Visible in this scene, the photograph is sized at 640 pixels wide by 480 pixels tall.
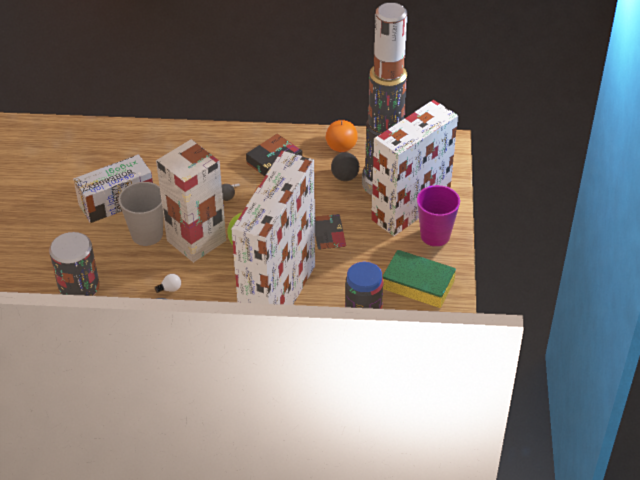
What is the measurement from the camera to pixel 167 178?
2160 millimetres

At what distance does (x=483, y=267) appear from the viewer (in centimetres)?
325.0

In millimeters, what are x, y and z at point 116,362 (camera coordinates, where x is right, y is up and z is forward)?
(-277, -167, 1675)

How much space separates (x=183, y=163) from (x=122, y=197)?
0.173 meters

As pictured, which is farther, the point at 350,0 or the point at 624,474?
the point at 350,0

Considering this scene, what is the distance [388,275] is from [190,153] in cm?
41.2

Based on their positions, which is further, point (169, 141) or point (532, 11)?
point (532, 11)

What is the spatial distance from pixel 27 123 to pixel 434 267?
3.019 ft

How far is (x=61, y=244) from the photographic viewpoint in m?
2.148

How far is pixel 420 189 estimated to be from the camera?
228.3cm

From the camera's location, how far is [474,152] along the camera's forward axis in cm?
356.2

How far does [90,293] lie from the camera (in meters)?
2.196

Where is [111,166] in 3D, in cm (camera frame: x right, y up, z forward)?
(-39.7, 14.0, 234.3)

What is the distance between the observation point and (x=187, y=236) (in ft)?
7.299

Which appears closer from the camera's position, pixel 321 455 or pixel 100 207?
pixel 321 455

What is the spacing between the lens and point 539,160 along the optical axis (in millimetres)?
3537

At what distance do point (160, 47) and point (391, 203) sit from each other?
1.854 metres
